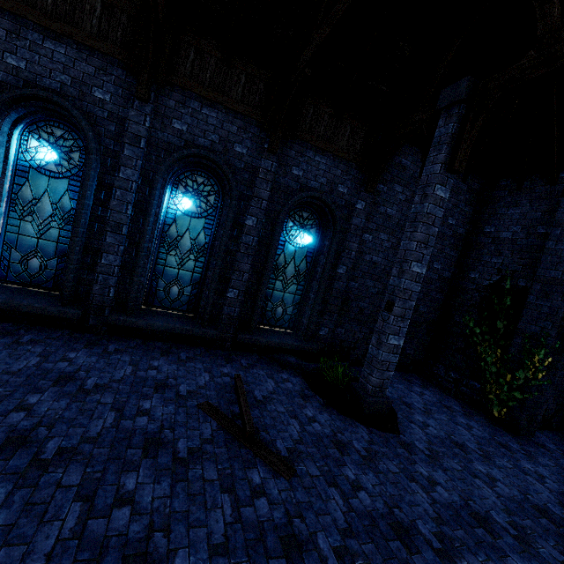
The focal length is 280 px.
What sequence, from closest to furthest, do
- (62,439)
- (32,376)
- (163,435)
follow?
(62,439) < (163,435) < (32,376)

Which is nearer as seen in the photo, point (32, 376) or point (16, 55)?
point (32, 376)

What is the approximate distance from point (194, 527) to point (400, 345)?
15.7 ft

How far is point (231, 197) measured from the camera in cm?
688

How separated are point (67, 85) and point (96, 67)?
68 cm

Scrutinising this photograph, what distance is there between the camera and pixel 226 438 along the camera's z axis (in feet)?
14.1

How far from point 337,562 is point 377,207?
7908 millimetres

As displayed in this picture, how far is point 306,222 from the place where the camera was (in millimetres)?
8234

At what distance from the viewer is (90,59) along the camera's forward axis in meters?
5.70

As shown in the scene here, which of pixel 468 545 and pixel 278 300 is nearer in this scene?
pixel 468 545

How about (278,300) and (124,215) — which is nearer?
(124,215)

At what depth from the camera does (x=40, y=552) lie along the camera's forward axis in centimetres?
236

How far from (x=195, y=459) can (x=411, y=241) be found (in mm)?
5392

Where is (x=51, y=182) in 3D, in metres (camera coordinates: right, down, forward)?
(-5.03, -2.17, 6.16)

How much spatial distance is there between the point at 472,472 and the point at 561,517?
1.24 m

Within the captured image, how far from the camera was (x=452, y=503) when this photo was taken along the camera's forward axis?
421 cm

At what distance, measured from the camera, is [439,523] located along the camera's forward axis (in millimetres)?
3771

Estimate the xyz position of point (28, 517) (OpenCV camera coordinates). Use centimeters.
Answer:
(-232, 216, 258)

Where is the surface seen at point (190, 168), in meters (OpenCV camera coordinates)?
(-2.26, -2.81, 7.00)

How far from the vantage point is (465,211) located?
9609 millimetres

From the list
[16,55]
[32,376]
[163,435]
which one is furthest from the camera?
[16,55]

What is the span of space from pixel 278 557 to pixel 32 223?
7559mm

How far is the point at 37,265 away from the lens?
6.34 metres
